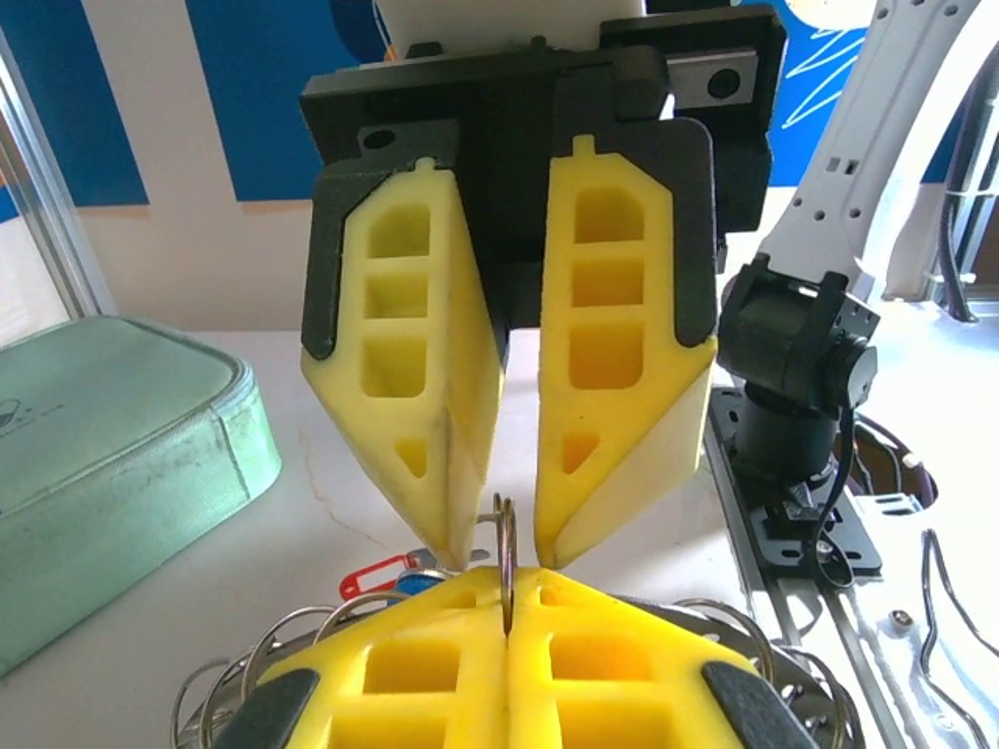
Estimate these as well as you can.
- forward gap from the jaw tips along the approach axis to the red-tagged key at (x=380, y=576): 216 mm
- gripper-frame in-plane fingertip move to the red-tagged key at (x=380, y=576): Left: 77 mm and down: 204 mm
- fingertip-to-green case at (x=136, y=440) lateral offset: Left: 224 mm
